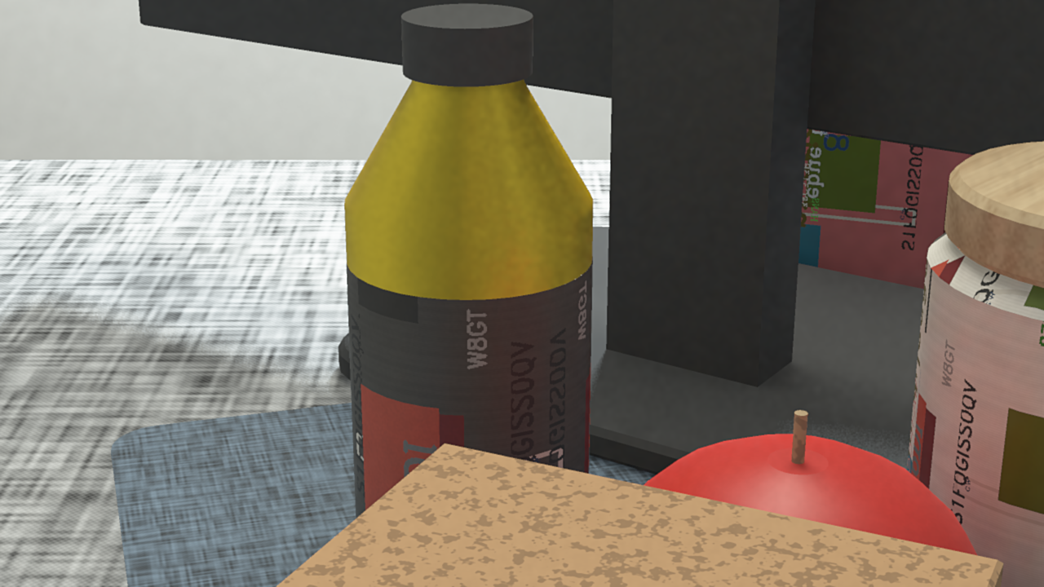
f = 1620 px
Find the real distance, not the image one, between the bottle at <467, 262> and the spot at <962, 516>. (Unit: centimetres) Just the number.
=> 12.2
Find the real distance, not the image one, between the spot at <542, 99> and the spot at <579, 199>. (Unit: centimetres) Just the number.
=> 319.3
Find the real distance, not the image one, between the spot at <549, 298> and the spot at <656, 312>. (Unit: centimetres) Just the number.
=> 15.3
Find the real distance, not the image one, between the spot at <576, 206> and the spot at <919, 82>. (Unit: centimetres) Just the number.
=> 15.1
